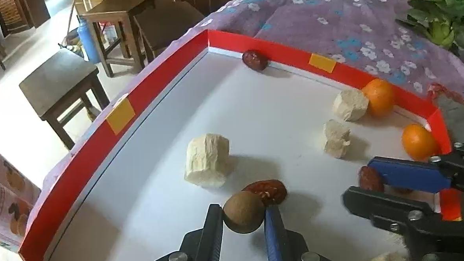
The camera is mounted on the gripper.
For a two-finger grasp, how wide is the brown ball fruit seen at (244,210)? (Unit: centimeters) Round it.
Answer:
I'd estimate 2 cm.
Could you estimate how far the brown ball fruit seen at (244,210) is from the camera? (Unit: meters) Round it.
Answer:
The brown ball fruit seen at (244,210) sits about 0.11 m away.
